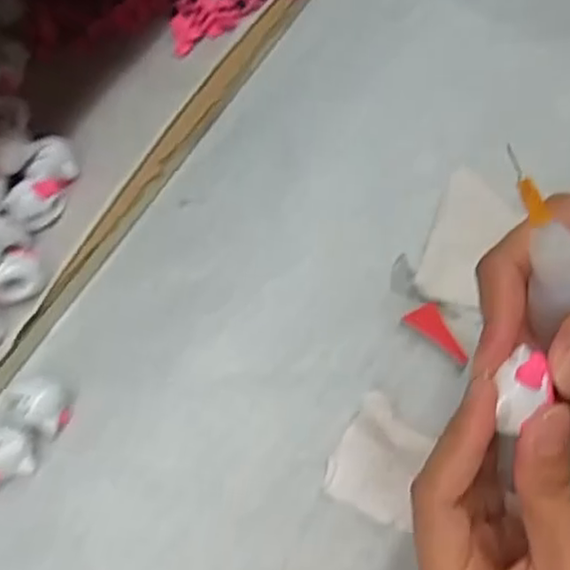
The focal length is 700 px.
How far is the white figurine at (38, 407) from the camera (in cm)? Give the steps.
Edges: (10, 388), (68, 423)
Physical size ≈ 2.9 cm
Size in pixels = sqrt((68 - 10)^2 + (423 - 388)^2) = 68 px
Distance from the camera = focal length * physical size / size in pixels = 700 * 2.9 / 68 = 29.9 cm
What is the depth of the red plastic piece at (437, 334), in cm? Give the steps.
Edges: (403, 315), (467, 363)
Physical size ≈ 3.6 cm
Size in pixels = sqrt((467 - 403)^2 + (363 - 315)^2) = 80 px
Distance from the camera = focal length * physical size / size in pixels = 700 * 3.6 / 80 = 31.5 cm
